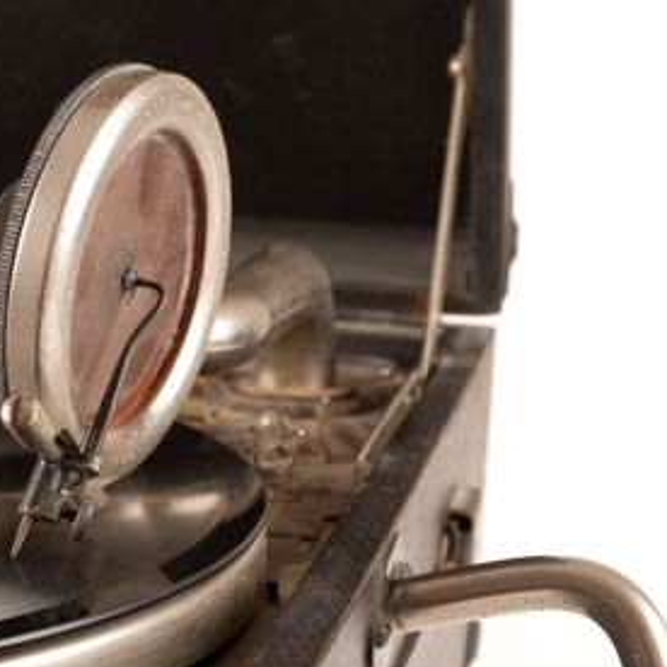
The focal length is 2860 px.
[request] how far is it the chrome tonearm at (x=68, y=288) to the metal rod at (x=436, y=259)
A rough figure will do.
[reply] About 34 cm, straight-line.
